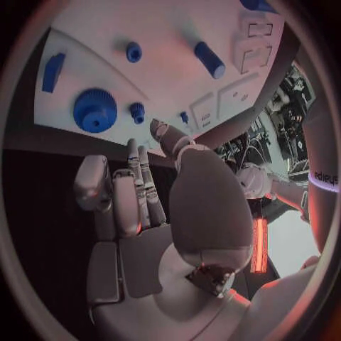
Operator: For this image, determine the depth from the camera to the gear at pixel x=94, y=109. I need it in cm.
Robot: Approx. 8.5 cm
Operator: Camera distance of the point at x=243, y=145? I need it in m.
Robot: Approx. 0.724 m
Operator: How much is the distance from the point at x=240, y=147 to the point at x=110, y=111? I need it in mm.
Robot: Approx. 1029 mm
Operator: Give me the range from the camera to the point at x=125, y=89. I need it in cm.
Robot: Approx. 10.2 cm
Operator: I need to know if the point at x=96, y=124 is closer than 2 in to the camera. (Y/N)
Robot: N
